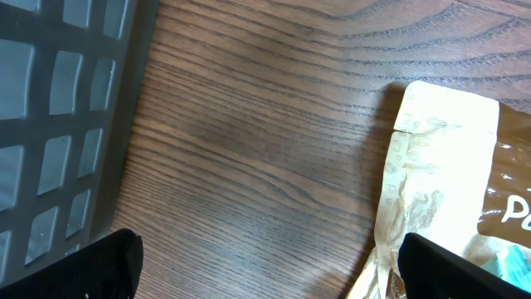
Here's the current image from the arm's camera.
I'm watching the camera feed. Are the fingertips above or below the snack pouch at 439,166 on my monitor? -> below
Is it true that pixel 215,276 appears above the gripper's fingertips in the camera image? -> no
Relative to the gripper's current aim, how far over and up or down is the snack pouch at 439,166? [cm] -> right: 8.2 centimeters, up: 1.0 centimeters
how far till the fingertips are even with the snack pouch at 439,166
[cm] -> about 3.9 centimeters
